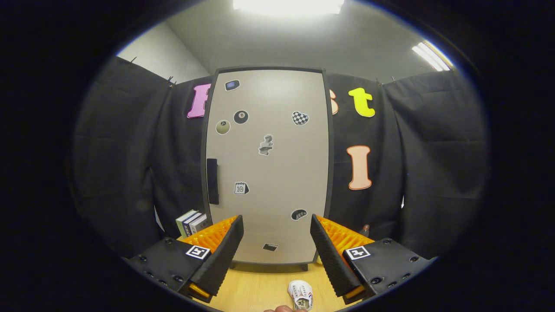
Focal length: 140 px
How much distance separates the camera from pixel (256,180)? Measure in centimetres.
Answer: ~38.3 cm
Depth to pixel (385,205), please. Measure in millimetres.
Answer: ~791 mm
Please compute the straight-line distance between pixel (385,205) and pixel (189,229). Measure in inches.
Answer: ~48.0 in
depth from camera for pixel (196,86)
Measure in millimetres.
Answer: ~831 mm
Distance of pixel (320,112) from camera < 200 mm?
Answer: no
